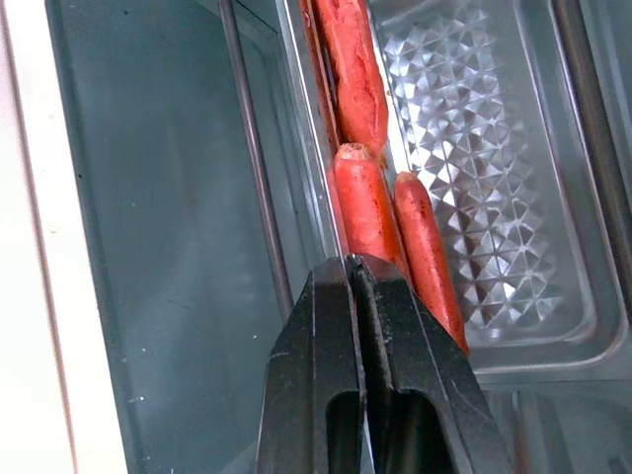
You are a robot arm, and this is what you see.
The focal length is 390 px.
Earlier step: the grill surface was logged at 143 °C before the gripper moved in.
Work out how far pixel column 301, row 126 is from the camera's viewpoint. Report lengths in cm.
11.5 cm, roughly.

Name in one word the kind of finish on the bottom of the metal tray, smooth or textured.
Textured

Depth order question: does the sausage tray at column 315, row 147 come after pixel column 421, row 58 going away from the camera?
nope

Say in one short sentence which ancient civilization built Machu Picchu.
The Inca civilization built Machu Picchu.

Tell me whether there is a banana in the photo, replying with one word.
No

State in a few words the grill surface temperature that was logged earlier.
143 °C

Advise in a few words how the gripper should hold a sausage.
Gently, without squashing it

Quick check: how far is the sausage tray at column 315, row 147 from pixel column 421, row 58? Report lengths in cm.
Somewhere around 16.0 cm.

